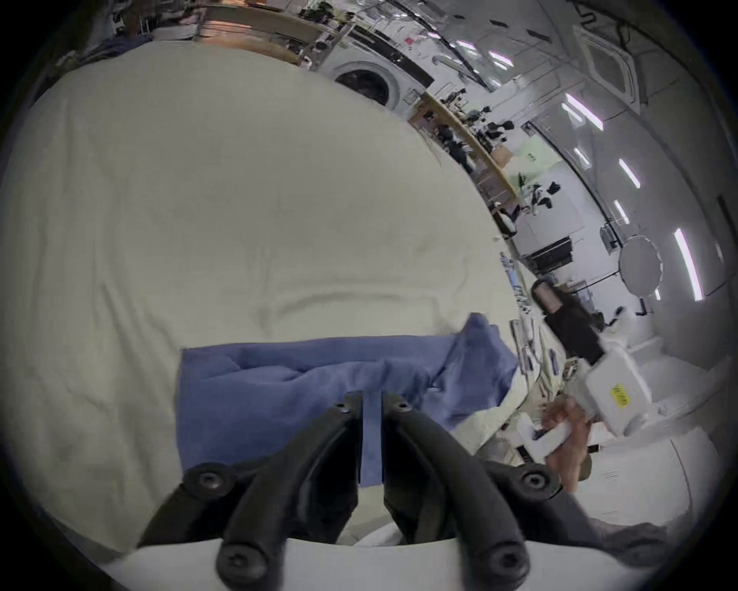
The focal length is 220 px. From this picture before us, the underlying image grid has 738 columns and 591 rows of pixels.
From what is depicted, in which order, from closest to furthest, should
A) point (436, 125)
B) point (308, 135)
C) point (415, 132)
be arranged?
point (308, 135) → point (415, 132) → point (436, 125)

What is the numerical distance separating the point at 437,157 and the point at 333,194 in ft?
2.267

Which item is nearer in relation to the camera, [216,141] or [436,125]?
[216,141]

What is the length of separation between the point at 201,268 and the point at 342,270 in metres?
0.144

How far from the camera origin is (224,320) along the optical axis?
146 millimetres

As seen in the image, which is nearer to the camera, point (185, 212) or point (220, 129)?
point (185, 212)

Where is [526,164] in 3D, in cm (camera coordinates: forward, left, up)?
(346.5, -350.8, 294.4)

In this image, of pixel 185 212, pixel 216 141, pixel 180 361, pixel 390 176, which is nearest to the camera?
pixel 180 361

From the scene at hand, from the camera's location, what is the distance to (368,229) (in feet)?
0.963

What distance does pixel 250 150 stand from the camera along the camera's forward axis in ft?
0.703

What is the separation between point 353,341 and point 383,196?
0.267 metres

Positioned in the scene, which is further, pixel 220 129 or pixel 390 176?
pixel 390 176

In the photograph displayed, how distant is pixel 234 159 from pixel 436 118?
21.022 ft

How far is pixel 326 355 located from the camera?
18.0cm

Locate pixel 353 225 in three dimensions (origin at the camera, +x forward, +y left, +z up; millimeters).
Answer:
(277, 21, 93)

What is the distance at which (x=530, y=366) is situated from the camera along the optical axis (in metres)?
0.537

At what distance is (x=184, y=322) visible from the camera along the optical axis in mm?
125

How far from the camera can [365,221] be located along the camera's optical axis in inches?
11.67

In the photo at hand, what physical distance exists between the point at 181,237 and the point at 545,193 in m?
4.558

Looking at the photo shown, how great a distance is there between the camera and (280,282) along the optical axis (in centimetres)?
18.8

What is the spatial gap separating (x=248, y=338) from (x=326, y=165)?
0.275 m

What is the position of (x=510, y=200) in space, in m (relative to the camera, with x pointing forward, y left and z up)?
(1.935, -1.545, 1.052)

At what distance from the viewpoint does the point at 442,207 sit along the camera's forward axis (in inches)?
20.27
